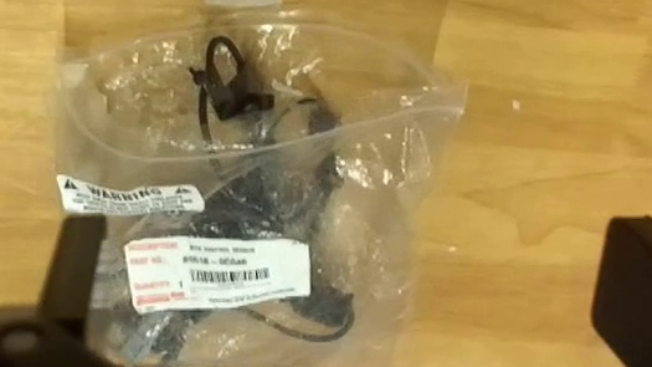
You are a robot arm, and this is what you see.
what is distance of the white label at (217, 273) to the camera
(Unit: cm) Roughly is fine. 57
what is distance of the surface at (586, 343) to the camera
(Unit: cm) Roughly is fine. 65
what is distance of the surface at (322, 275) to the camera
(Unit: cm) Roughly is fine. 59
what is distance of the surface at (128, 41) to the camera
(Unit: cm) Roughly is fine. 49
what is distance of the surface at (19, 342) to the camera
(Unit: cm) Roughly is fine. 11
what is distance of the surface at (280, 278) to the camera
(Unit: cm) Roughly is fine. 58
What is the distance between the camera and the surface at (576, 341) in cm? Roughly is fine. 65
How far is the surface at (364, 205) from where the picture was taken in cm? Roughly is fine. 57
